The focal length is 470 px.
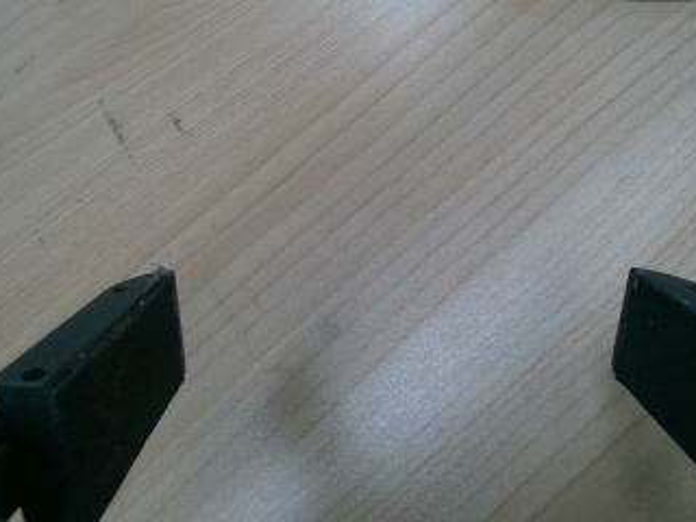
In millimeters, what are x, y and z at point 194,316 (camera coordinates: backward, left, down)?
(-135, 44, 16)

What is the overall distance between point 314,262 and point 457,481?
0.066 metres

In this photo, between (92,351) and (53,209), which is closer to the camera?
(92,351)

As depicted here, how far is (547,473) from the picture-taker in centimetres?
10.0

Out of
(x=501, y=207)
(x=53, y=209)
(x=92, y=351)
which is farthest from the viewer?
(x=53, y=209)

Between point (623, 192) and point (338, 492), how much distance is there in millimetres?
102

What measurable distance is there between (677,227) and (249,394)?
0.375ft

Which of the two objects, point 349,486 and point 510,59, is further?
point 510,59

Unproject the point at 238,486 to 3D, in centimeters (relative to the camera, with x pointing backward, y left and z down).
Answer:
(-11.4, 2.7, 5.5)

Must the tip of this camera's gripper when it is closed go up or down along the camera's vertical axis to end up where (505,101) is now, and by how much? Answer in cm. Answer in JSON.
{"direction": "up", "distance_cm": 5.4}

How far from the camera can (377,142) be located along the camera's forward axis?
0.144 metres

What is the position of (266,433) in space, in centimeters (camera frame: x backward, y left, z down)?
(-11.8, 2.0, 4.3)

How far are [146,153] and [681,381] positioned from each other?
16.4cm

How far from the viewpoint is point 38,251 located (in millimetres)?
160

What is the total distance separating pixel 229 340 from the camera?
0.426 feet

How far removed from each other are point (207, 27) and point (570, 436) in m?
0.187

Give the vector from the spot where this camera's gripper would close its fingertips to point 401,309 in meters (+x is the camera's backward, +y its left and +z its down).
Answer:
(-0.009, -0.004, 0.006)

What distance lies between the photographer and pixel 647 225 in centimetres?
11.6

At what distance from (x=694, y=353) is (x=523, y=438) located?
0.148 ft

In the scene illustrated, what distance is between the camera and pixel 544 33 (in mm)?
145

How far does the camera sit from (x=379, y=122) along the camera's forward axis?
146 millimetres

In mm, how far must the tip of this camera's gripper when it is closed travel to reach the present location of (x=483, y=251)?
29

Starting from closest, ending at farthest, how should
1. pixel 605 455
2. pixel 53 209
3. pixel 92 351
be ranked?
1. pixel 92 351
2. pixel 605 455
3. pixel 53 209

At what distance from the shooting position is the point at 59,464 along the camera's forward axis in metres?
0.060

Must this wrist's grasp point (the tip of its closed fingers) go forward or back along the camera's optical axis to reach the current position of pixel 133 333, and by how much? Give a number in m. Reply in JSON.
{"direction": "back", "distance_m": 0.036}

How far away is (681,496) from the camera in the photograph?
0.094 meters

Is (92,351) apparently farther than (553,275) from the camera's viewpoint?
No
